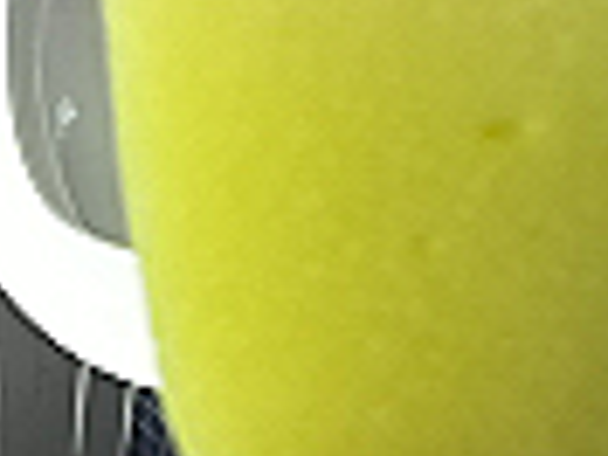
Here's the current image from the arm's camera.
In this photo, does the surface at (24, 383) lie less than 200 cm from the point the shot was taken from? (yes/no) Yes.
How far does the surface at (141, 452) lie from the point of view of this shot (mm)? About 1161 mm.
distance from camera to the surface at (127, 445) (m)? About 1.187 m.
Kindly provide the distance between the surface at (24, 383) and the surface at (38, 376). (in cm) About 2.6 cm.
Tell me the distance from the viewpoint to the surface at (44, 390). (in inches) About 39.8 in.
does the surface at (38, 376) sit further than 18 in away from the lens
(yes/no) Yes.
